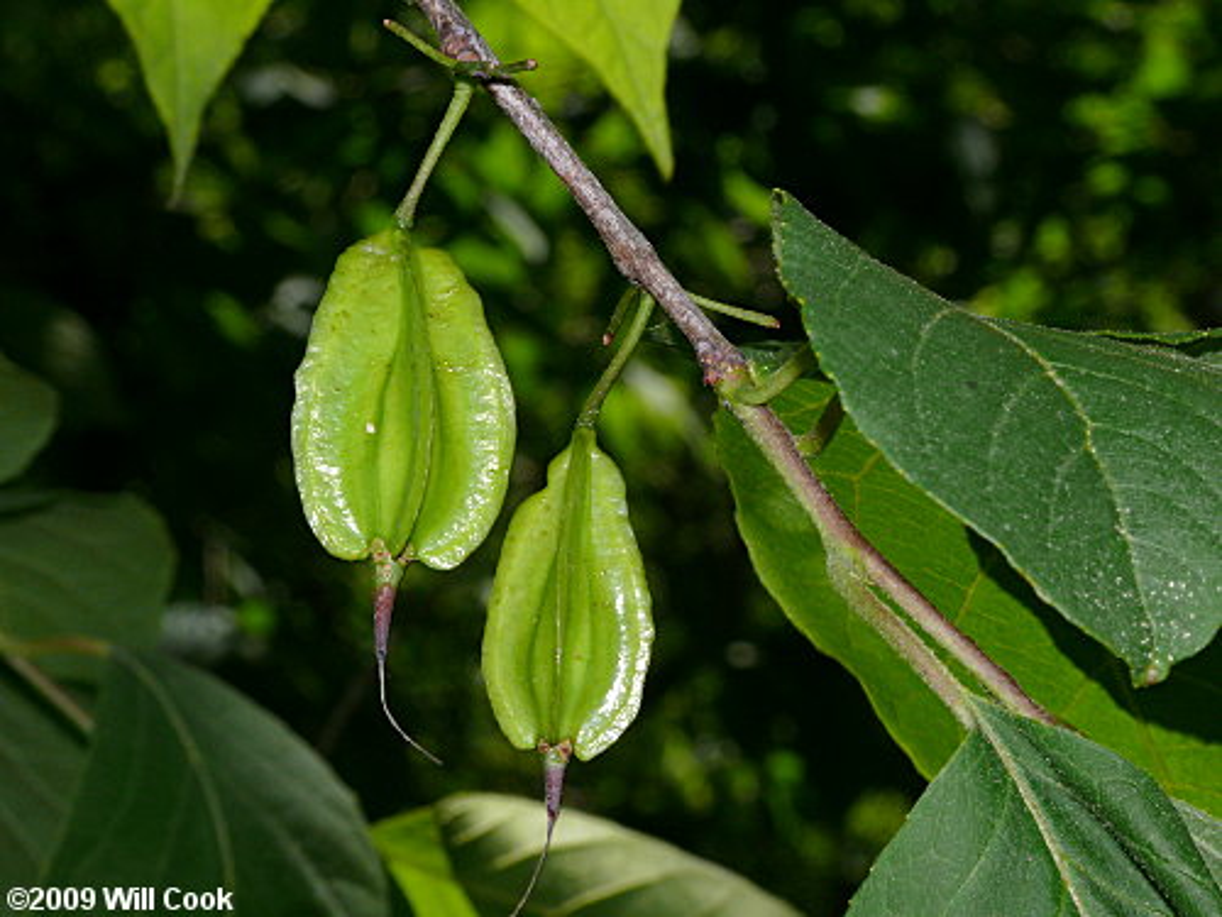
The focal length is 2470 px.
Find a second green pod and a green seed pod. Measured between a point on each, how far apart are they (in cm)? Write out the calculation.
Second green pod: pixel (570, 610), depth ≈ 28.2 cm
Green seed pod: pixel (402, 409), depth ≈ 28.1 cm
Difference in the image plane ≈ 3.0 cm
Depth difference = 28.2 - 28.1 = 0.1 cm
Distance = √(difference in the image plane² + depth difference²) = √(3.0² + 0.1²) = 3.0 cm
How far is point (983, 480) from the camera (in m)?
0.24
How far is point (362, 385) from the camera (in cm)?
28.0
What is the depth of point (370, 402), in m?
0.28
